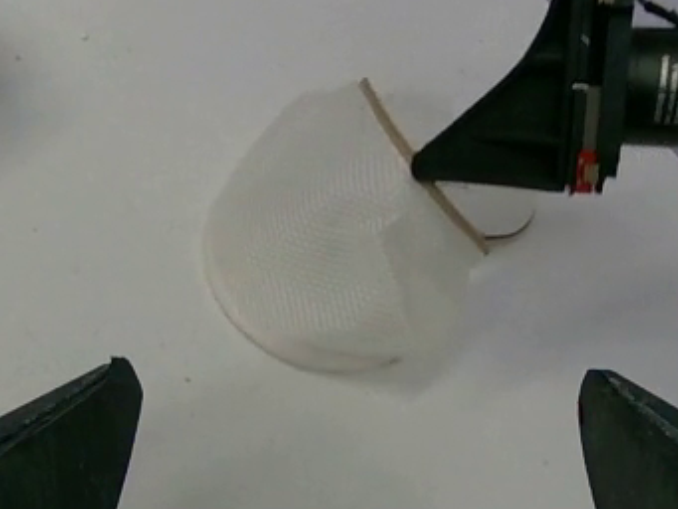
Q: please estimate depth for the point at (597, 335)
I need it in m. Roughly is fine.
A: Around 0.61 m.
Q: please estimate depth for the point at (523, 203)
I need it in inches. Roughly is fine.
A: It's roughly 26 in from the lens.
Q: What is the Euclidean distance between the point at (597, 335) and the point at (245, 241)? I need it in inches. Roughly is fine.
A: That's roughly 12 in.
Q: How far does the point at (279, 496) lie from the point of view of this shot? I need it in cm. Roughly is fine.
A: Somewhere near 44 cm.
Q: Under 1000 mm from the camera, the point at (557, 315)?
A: Yes.
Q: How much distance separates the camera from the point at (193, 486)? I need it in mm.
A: It's roughly 427 mm from the lens.
